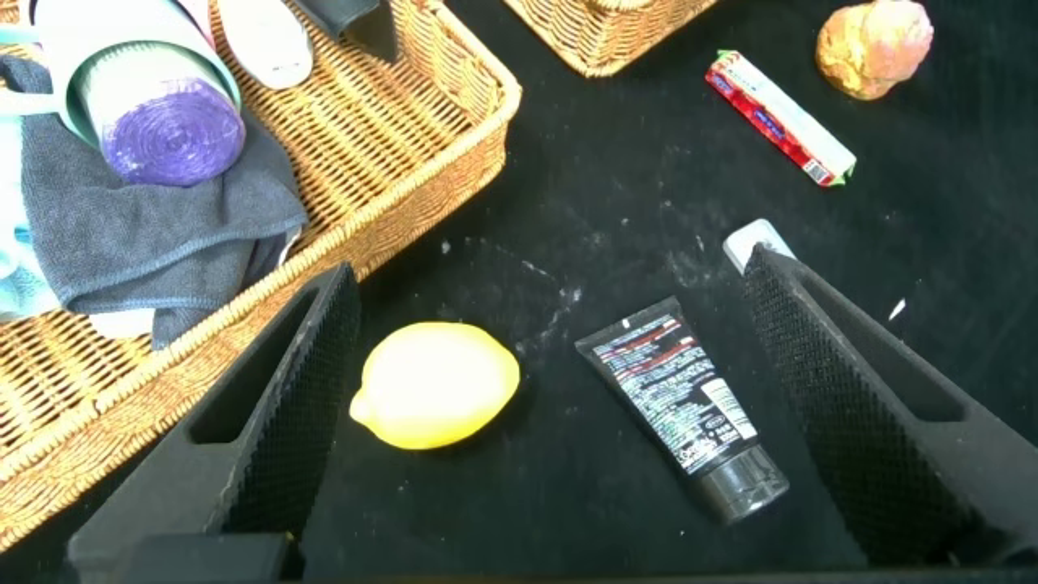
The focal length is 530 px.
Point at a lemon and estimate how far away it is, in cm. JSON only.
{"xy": [441, 372], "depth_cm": 26.1}
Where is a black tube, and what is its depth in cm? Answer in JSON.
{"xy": [643, 351], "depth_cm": 32.1}
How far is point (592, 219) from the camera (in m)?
0.36
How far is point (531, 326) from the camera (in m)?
0.33
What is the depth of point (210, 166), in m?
0.28
